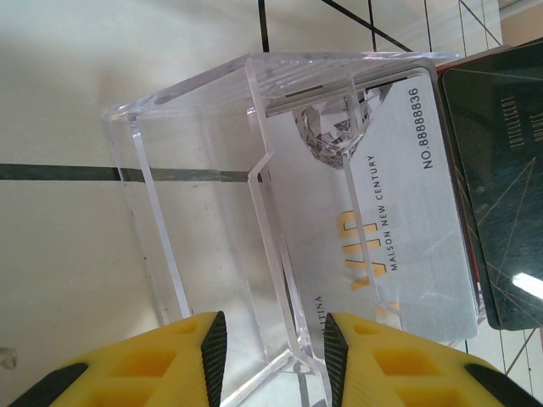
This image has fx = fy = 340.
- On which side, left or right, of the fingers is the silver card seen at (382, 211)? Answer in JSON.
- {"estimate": "right"}
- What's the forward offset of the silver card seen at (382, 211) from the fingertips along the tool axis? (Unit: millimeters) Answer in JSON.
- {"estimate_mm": 26}
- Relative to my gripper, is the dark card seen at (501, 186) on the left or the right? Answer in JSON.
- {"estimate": "right"}
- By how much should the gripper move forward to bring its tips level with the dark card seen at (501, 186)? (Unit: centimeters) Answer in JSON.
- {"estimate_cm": 3.1}
